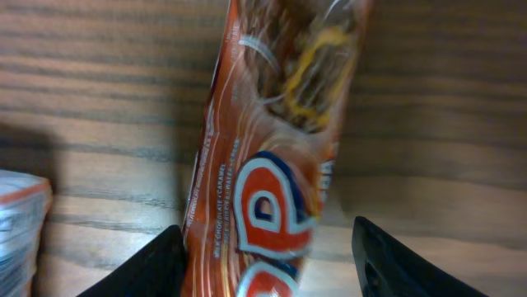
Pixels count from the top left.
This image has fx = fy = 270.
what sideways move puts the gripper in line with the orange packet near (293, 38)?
right 1.0 centimeters
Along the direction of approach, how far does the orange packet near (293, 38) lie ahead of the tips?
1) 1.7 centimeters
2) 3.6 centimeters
1) 1.7 centimeters
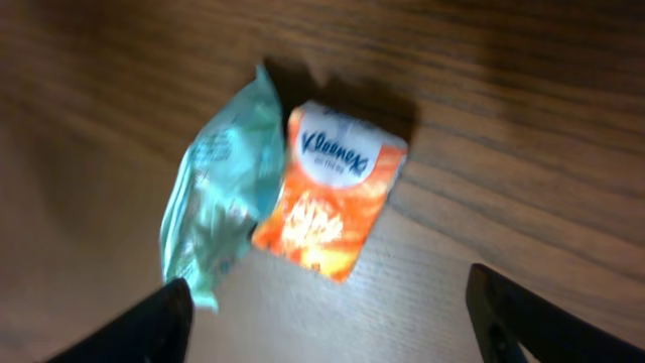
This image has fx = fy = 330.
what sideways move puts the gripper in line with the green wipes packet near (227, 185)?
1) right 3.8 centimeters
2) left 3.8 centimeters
2) left 3.8 centimeters
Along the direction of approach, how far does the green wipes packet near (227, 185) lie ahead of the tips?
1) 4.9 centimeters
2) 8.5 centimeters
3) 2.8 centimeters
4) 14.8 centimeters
1) 4.9 centimeters
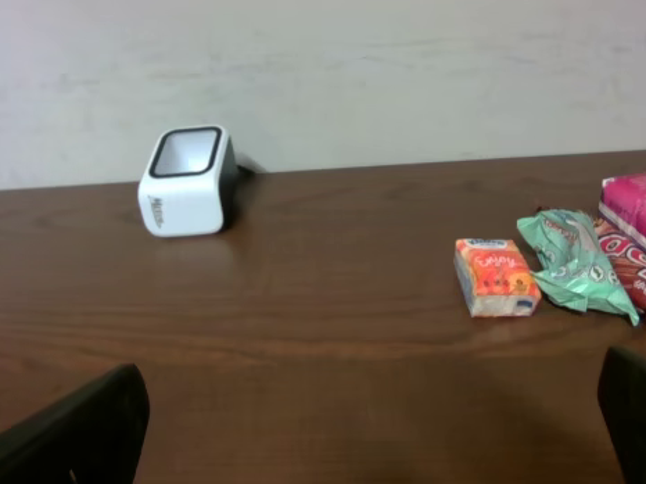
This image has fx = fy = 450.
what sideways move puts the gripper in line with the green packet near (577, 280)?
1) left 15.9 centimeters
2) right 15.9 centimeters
2) right 15.9 centimeters
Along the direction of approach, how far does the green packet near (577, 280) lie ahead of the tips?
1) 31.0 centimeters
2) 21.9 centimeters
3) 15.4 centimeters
2) 21.9 centimeters
